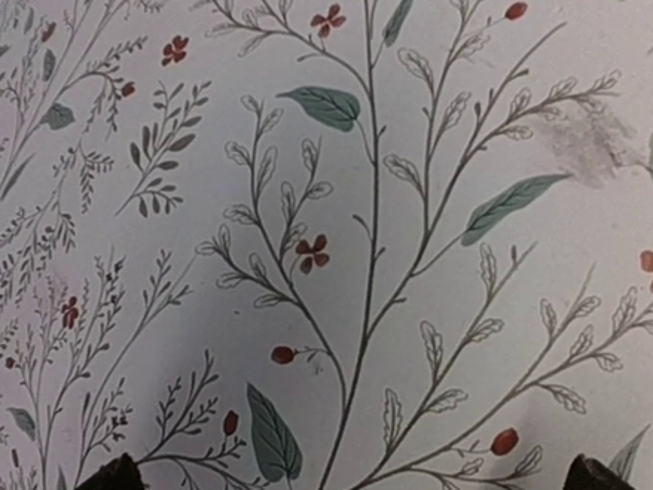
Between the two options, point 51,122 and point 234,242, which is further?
point 51,122

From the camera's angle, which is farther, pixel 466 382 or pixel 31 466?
pixel 31 466

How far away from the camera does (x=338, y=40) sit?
0.171 meters

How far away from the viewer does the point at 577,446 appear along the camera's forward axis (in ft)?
0.366

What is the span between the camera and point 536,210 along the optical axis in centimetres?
12.9

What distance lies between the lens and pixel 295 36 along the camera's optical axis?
181 mm

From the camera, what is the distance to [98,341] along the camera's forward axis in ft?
0.649

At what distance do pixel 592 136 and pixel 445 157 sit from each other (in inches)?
1.71

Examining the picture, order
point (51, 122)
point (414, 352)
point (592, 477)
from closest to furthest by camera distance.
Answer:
point (592, 477) → point (414, 352) → point (51, 122)

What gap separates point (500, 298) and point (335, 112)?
8.1cm

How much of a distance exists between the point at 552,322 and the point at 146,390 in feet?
0.473

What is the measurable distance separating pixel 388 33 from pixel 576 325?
0.366ft

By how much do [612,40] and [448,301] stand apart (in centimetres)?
9.3

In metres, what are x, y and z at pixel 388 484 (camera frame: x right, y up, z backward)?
(0.017, -0.068, -0.132)

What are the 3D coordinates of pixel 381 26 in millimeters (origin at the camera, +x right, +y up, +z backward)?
(19, 76, -164)

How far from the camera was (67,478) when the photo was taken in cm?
19.5

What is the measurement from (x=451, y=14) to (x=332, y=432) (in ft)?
0.452

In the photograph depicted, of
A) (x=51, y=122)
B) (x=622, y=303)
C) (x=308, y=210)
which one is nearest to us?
(x=622, y=303)

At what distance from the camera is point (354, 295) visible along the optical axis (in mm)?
149

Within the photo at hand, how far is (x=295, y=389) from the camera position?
152 millimetres

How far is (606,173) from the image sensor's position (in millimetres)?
122

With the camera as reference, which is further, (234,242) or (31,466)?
(31,466)

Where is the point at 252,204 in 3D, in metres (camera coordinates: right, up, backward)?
(-0.026, 0.014, -0.173)
